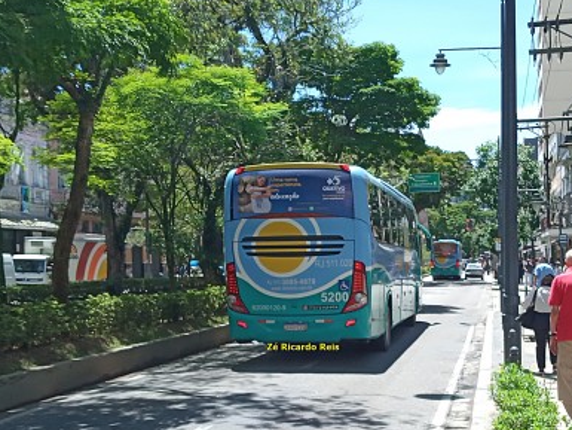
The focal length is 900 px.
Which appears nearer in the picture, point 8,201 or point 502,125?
point 502,125

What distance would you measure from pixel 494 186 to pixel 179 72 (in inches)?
1697

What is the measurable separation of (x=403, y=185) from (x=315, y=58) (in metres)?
25.3

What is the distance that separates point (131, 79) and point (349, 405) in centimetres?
1169

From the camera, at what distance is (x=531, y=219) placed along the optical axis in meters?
61.9

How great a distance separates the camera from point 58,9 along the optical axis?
11.5 meters

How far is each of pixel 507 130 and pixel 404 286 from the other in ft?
28.9

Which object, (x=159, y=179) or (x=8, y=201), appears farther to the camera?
(x=8, y=201)

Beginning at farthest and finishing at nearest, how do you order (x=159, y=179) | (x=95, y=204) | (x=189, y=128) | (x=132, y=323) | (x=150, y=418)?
(x=95, y=204), (x=159, y=179), (x=189, y=128), (x=132, y=323), (x=150, y=418)

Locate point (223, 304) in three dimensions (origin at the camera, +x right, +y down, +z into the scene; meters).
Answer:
(-1.64, 2.34, 23.74)

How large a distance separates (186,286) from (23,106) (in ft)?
27.3

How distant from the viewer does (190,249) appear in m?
39.7

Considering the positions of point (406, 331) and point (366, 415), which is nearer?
point (366, 415)

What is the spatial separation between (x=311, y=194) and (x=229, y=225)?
1670 millimetres

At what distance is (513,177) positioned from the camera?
1357 cm

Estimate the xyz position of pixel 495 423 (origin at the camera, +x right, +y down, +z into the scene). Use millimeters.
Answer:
(2035, 2021, 8765)

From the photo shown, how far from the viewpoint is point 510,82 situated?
549 inches

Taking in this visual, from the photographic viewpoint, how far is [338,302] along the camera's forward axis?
16.1m

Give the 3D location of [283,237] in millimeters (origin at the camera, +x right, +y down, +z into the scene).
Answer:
(-54, 402, 16293)

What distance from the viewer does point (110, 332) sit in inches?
676

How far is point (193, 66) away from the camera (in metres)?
21.7

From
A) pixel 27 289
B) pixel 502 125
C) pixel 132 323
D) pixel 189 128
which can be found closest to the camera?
pixel 502 125

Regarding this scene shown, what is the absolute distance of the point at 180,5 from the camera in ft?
71.7
